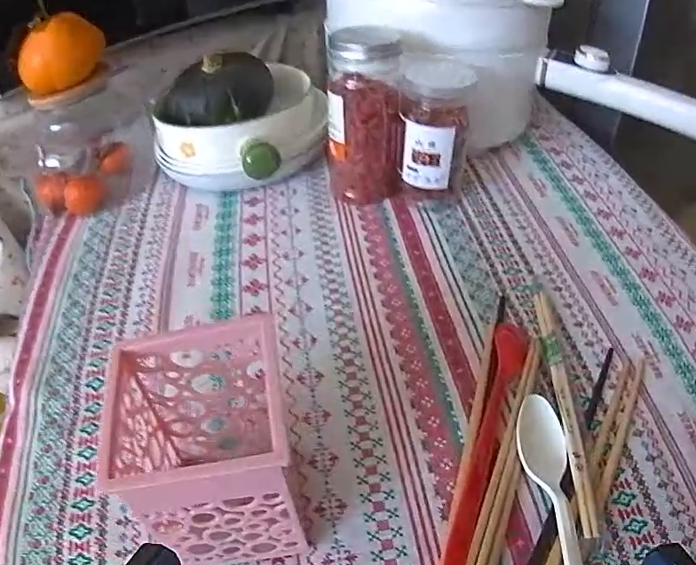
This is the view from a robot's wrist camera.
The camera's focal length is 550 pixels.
the surface at (x=395, y=361) depth estimate:
347 mm
the surface at (x=176, y=153) ↔ the surface at (x=389, y=112) distance:
191 mm
Euclidean the surface at (x=684, y=144)–the surface at (x=141, y=95):
864 mm
lens-to-surface at (x=684, y=144) distance:
827 mm
closer: the surface at (x=390, y=494) or the surface at (x=141, y=95):
The surface at (x=390, y=494)
